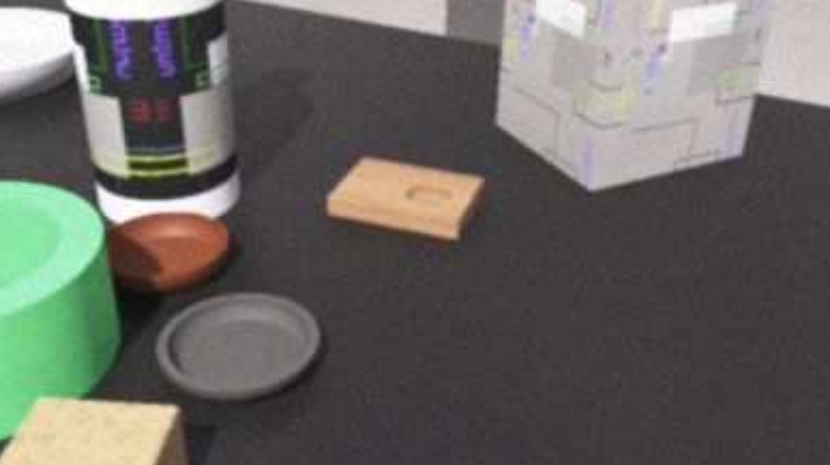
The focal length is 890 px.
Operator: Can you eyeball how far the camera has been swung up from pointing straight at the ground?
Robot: 59°.
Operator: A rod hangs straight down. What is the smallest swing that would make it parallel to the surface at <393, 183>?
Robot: 90°.
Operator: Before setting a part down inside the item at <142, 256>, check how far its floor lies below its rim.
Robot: 1.1 centimetres.
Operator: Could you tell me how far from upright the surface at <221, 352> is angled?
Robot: 90°.
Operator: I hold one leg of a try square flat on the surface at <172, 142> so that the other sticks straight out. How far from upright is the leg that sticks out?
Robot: 90°.
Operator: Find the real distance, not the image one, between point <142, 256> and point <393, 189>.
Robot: 12.6 centimetres.
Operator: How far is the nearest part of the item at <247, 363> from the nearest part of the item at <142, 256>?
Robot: 1.9 centimetres.
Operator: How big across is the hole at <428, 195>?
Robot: 2.3 centimetres.
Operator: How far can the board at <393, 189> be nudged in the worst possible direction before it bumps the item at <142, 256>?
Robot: 5.8 centimetres.
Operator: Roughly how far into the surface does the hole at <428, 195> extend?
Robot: 0.5 centimetres.
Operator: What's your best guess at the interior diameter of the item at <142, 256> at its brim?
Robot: 5.4 centimetres.
